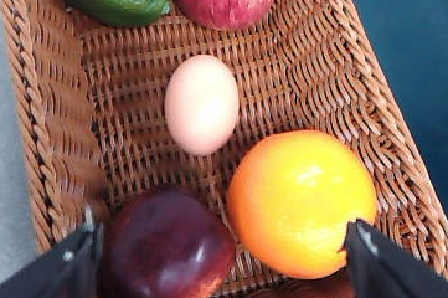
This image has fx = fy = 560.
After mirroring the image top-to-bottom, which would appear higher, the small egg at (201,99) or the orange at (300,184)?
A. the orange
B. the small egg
A

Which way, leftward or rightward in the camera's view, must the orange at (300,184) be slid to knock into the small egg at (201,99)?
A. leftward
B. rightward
A

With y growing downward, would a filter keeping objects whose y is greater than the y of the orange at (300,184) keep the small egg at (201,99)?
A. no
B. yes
A

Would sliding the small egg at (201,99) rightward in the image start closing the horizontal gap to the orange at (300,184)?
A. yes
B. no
A

